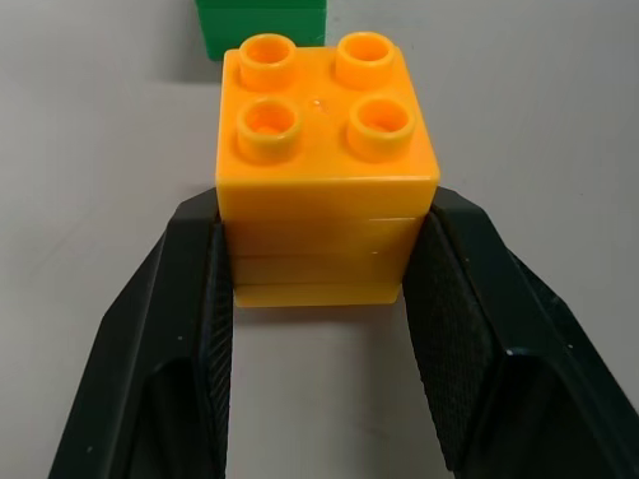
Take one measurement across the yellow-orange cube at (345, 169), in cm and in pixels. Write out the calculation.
Real size ≈ 3.3 cm
Endpoints: (215, 172), (438, 167)
Size in pixels = sqrt((438 - 215)^2 + (172 - 167)^2) = 223 px
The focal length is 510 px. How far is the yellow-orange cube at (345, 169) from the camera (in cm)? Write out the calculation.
Depth = focal length * real size / size in pixels = 510 * 3.3 / 223 = 7.5 cm
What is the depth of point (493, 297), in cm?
6.2
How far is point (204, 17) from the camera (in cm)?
12.2
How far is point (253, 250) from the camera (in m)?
0.085
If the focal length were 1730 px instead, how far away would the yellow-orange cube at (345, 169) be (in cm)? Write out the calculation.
Depth = focal length * real size / size in pixels = 1730 * 3.3 / 223 = 25.6 cm
